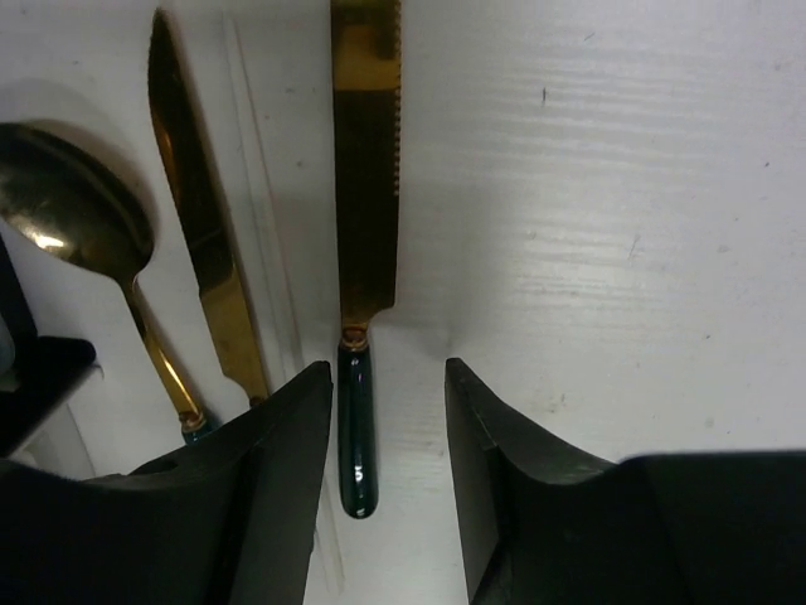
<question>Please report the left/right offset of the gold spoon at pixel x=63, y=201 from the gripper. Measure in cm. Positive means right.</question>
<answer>-7.8</answer>
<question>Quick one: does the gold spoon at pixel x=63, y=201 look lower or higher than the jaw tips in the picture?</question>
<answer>higher</answer>
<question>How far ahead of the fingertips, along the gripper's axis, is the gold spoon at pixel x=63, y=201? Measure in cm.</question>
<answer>1.6</answer>
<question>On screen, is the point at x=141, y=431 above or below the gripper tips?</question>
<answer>below</answer>
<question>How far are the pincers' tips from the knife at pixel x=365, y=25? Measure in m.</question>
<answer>0.090</answer>
